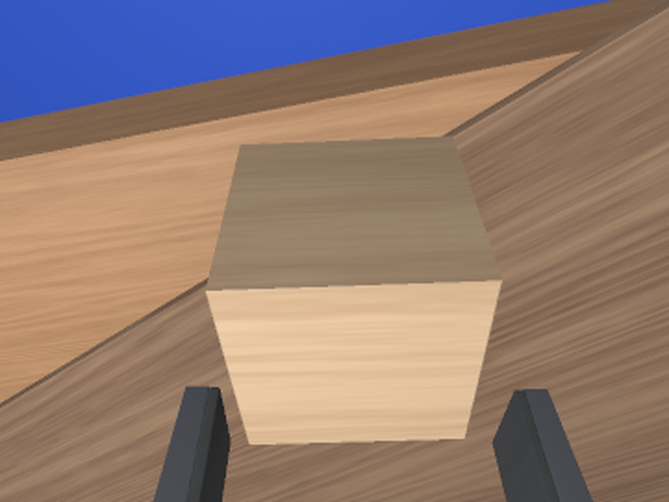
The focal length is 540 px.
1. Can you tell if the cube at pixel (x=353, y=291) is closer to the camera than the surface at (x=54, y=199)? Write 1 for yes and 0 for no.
1
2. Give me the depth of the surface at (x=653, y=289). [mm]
approx. 146 millimeters
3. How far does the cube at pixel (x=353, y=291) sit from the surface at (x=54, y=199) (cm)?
approx. 8.6 centimeters
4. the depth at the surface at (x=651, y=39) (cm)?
approx. 10.3 centimeters
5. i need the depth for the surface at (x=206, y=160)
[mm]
approx. 122 millimeters
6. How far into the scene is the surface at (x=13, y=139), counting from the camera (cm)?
approx. 13.2 centimeters
